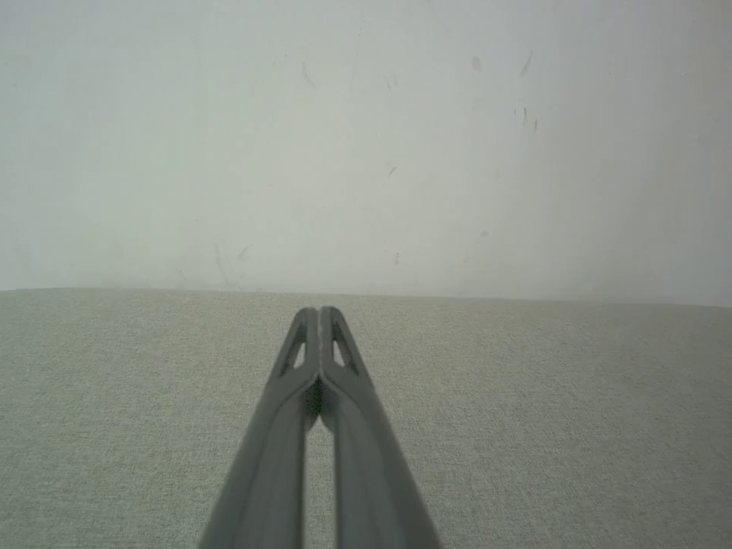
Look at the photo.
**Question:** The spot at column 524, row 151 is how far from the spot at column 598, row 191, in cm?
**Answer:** It comes to 13.7 cm.

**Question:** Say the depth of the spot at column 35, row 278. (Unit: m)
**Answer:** About 0.507 m.

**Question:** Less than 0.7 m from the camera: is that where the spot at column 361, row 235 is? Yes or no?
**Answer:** yes

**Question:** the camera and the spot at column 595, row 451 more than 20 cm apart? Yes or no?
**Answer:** yes

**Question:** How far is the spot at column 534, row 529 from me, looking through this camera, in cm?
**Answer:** I'd estimate 20.7 cm.

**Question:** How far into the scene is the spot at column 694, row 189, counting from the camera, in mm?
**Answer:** 584 mm or so.

